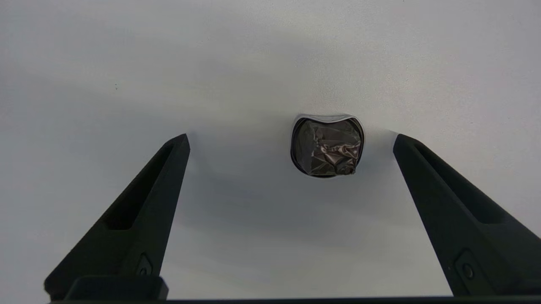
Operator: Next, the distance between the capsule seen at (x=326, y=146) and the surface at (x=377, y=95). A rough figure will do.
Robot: 4cm.
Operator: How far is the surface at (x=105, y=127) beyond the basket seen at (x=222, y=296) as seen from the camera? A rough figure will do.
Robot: This photo doesn't show any basket.
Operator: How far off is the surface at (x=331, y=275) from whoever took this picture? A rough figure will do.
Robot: 15cm.
